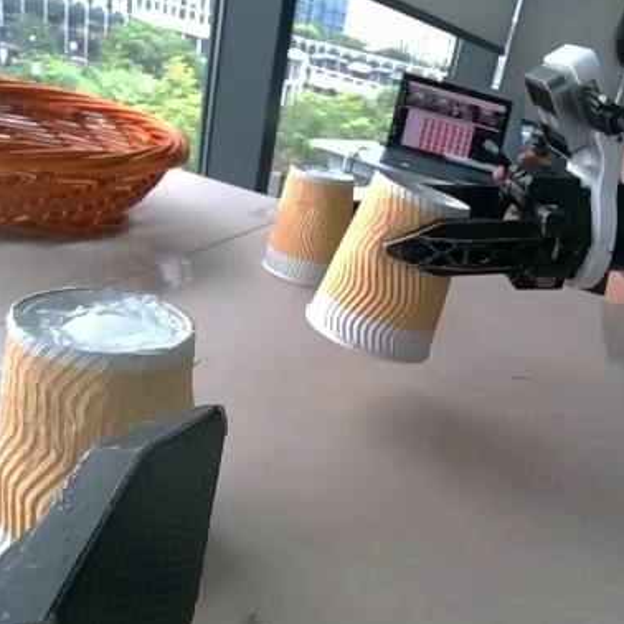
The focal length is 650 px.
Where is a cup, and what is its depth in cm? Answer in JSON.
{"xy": [380, 307], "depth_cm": 33.9}
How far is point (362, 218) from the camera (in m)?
0.342
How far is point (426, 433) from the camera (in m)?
0.357
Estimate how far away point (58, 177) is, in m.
0.435
